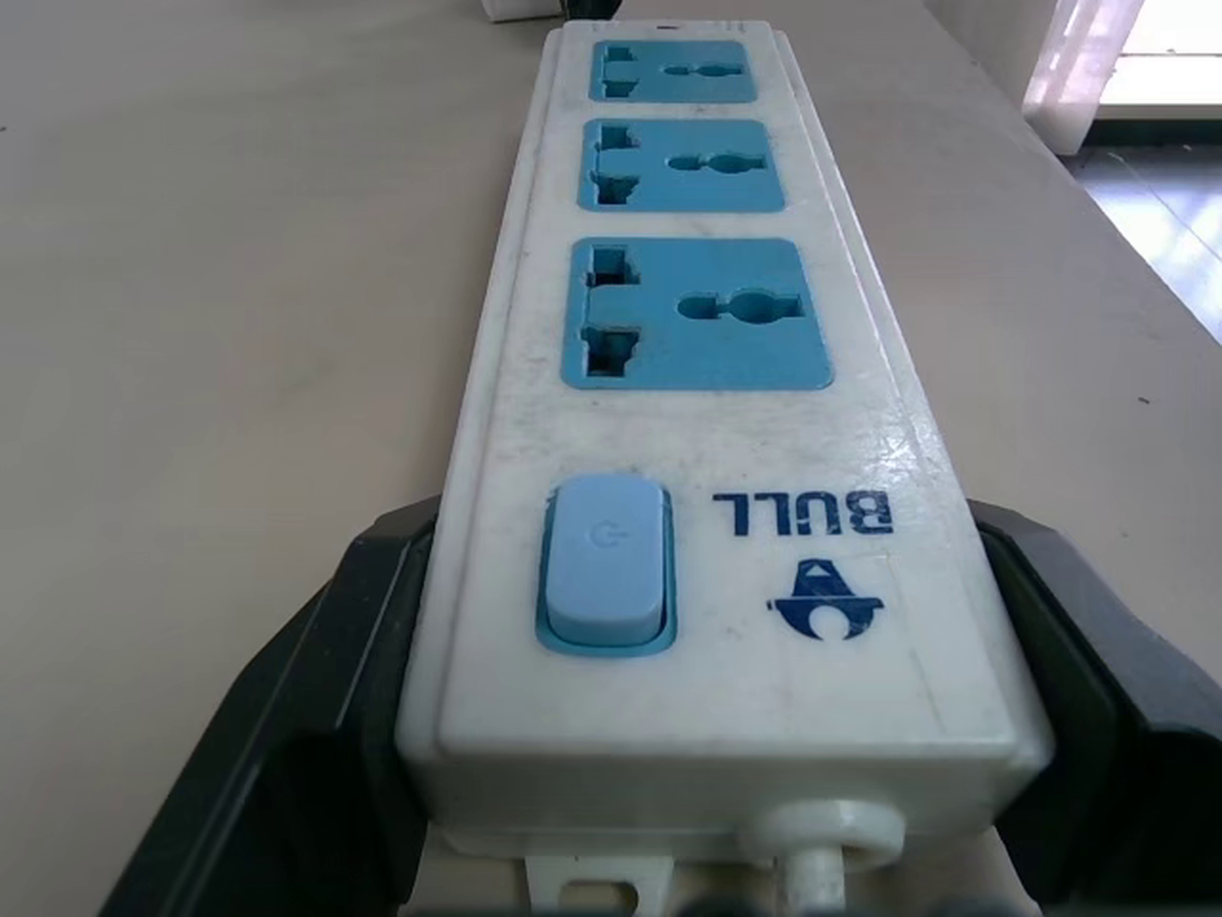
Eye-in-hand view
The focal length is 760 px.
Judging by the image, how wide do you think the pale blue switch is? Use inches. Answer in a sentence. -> My estimate is 0.4 in.
